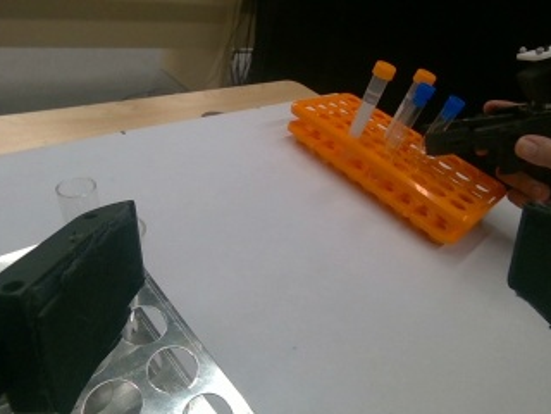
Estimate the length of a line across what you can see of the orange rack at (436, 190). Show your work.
True span ~ 23.9 cm
Opposite edges: (291, 107), (479, 218)
Apparent span = sqrt((479 - 291)**2 + (218 - 107)**2) = 218 px
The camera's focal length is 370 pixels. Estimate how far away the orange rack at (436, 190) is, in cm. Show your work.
Distance = focal length * true span / apparent span = 370 * 23.9 / 218 = 40.6 cm
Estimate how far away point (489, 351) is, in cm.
28.9
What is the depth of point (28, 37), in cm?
125.9
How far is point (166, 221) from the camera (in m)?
0.31
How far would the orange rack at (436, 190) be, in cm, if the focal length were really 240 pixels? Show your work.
Distance = focal length * true span / apparent span = 240 * 23.9 / 218 = 26.3 cm
